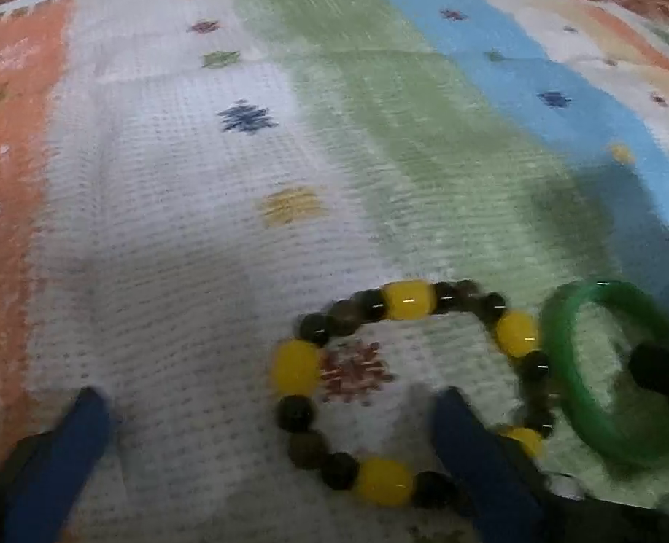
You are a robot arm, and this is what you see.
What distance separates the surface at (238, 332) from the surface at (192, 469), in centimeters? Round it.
approximately 4 cm
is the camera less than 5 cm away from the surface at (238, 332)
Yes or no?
no
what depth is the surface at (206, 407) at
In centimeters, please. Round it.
approximately 11 cm
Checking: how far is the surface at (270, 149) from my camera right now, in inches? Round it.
approximately 7 in
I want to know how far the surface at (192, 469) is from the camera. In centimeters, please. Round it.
approximately 10 cm
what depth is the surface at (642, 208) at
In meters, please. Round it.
approximately 0.19 m
